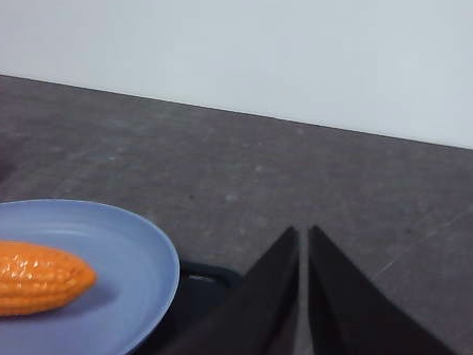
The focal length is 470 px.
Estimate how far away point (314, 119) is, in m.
0.738
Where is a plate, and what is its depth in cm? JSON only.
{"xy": [135, 280], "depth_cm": 35.0}
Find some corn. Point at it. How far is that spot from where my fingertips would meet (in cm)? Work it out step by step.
Where the fingertips would meet: at (304, 240), depth: about 12.3 cm
Corn: at (18, 276), depth: about 29.3 cm
Ahead = object depth - fingertip depth = 29.3 - 12.3 = 17.0 cm
Right of the fingertips: about -17.4 cm
Down from the fingertips: about 6.2 cm
Distance = sqrt(ahead^2 + right^2 + down^2) = sqrt(17.0^2 + (-17.4)^2 + 6.2^2) = 25.1 cm
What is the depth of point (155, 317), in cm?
28.9
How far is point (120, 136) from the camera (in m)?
0.612
